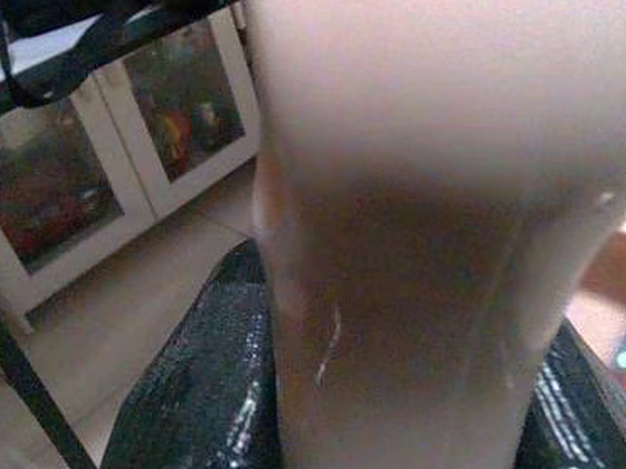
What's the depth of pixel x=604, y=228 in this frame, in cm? The depth is 7 cm.
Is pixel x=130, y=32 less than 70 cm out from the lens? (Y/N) Y
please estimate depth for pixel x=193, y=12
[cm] It's about 54 cm away.
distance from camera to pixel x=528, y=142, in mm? 57 mm or so.
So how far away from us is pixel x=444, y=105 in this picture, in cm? The depth is 5 cm.
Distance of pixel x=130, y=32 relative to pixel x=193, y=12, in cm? Around 5 cm.
